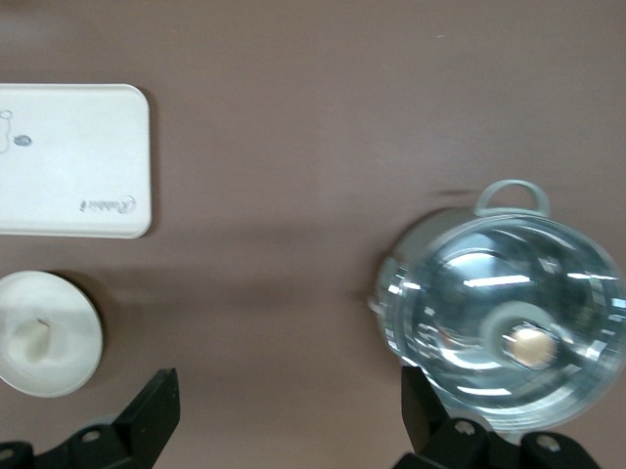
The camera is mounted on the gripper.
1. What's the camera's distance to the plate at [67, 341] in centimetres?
Approximately 58.6 cm.
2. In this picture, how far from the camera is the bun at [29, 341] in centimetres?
58.6 cm from the camera.
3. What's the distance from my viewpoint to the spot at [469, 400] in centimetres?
Approximately 44.4 cm.
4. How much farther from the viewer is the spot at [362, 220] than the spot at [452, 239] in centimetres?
Around 11.9 cm deeper.
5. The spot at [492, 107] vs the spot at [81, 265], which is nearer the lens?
The spot at [492, 107] is closer.
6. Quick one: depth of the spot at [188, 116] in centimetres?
53.8 cm, roughly.
